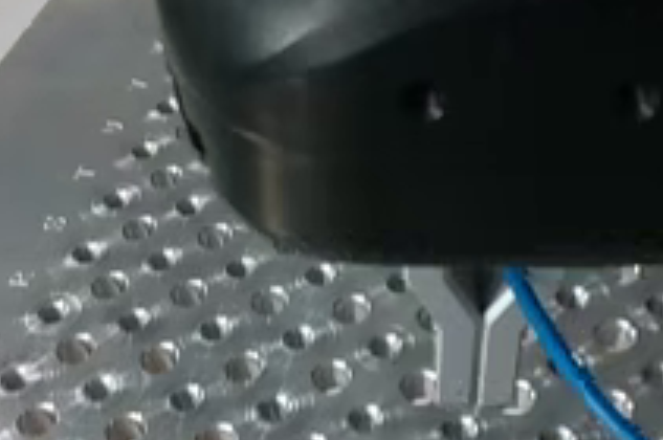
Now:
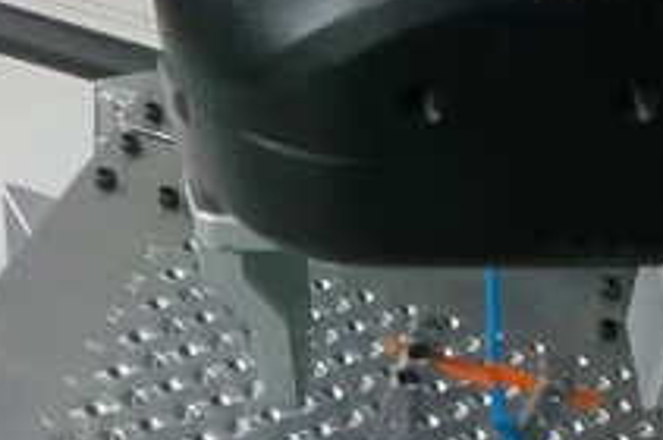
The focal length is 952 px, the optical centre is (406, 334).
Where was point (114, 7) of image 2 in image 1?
out of view
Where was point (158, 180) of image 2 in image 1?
out of view
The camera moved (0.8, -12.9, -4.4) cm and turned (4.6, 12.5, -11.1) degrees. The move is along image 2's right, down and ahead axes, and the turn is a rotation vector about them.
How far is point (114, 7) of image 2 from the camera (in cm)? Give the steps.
Same point in image 1: out of view, so can't triangulate
Estimated depth ≈ 63.7 cm
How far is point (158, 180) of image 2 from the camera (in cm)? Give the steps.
Same point in image 1: out of view, so can't triangulate
Estimated depth ≈ 44.5 cm
